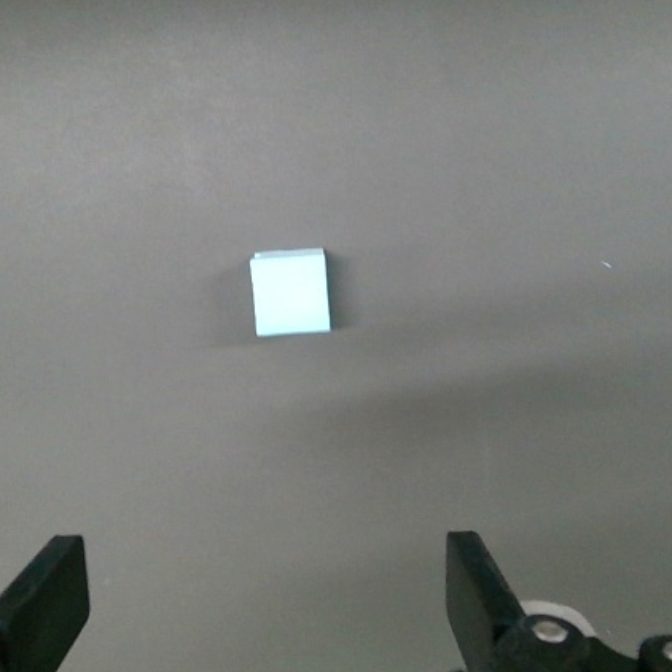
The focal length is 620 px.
aim check on the light blue block, tolerance 2 in
True or false?
Answer:
False.
Forward distance along the tool axis, fingertips to the light blue block? Answer in a sentence.
Answer:
The fingertips would draw level with the light blue block after a forward move of 12.6 in.
